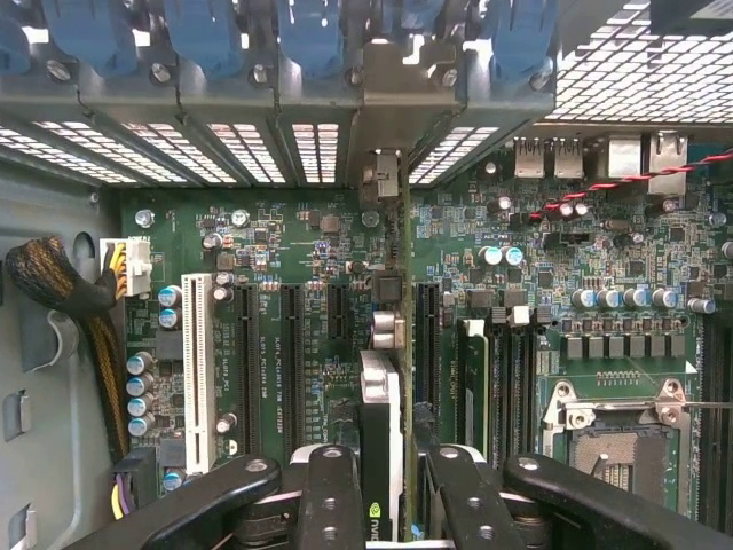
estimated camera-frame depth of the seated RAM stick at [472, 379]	19.7 centimeters
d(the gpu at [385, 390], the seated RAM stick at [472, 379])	7.7 centimeters
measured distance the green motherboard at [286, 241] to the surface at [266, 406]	7.6 centimeters
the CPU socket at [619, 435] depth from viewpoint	21.8 centimeters
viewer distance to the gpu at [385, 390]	13.3 centimeters
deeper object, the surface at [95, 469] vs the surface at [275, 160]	the surface at [95, 469]
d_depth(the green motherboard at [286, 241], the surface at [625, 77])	7.0 centimeters
